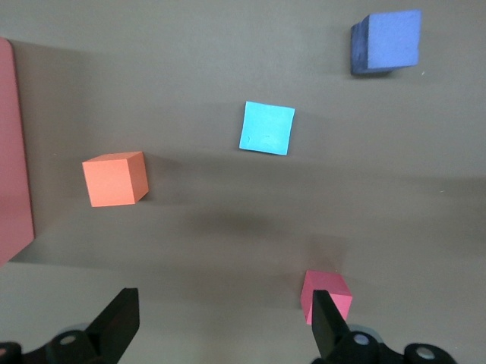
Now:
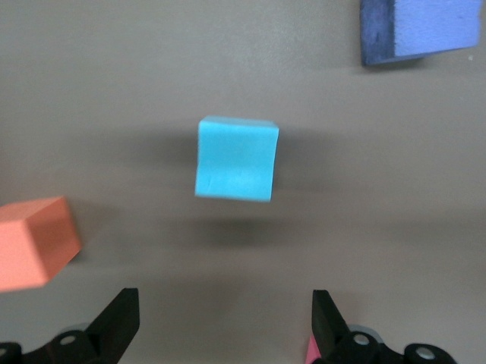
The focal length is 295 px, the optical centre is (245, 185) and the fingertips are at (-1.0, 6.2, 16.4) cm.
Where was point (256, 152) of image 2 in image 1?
[279, 123]
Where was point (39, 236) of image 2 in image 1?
[133, 172]
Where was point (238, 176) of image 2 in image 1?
[267, 138]
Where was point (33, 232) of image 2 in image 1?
[130, 168]
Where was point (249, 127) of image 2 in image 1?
[276, 106]
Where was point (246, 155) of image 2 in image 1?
[273, 125]
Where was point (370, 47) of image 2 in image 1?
[355, 62]
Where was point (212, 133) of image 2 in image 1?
[253, 109]
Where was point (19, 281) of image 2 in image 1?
[119, 200]
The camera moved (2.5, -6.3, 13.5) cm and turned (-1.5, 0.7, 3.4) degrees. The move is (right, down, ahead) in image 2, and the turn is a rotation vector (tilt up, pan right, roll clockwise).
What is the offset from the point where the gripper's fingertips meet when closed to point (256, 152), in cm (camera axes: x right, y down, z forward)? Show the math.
In image 1: (279, 123)
Lens distortion: small
Without the rotation = (279, 123) rotated by (1.5, -0.7, -3.4) degrees = (272, 113)
Parallax in y = 113 - 152 = -39 px
Pixels from centre = 113 - 185 = -72 px
Depth = (focal length * move down - pixels from centre * move ahead) / parallax = (295 * (-6.3) - (-72) * 13.5) / (-39) = (-1858.5 - (-972)) / (-39) = -886.5 / (-39) = 22.7 cm
Right of the camera = (x - centre x) * depth / focal length = (256 - 245) * 22.7 / 295 = 0.8 cm
Down from the camera = (y - centre y) * depth / focal length = (152 - 185) * 22.7 / 295 = -2.5 cm
From the fingertips = (right, down, depth) - fingertips = (0.8, -2.5, 22.7) - (-1.0, 6.2, 16.4) = (1.8, -8.7, 6.3) cm
Would the fingertips close on that exact spot? no
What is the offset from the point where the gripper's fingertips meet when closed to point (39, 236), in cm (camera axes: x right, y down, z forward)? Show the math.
In image 1: (133, 172)
Lens distortion: small
Without the rotation = (133, 172) rotated by (1.5, -0.7, -3.4) degrees = (128, 171)
Parallax in x = 128 - 39 = 89 px
Pixels from centre = 128 - 245 = -117 px
Depth = (focal length * move right - pixels from centre * move ahead) / parallax = (295 * 2.5 - (-117) * 13.5) / 89 = (737.5 - (-1579.5)) / 89 = 2317 / 89 = 26.0 cm
Right of the camera: about -18.3 cm
Down from the camera: about 4.6 cm
From the fingertips = (right, down, depth) - fingertips = (-18.3, 4.6, 26.0) - (-1.0, 6.2, 16.4) = (-17.3, -1.6, 9.6) cm
Would the fingertips close on that exact spot? no
